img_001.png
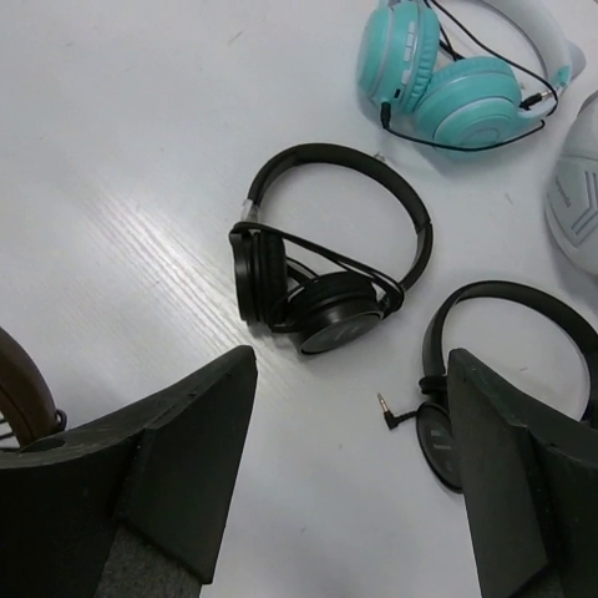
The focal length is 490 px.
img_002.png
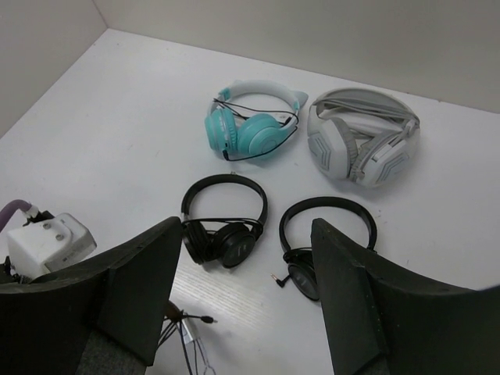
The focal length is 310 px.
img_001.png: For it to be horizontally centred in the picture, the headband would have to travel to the left.
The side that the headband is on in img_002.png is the right.
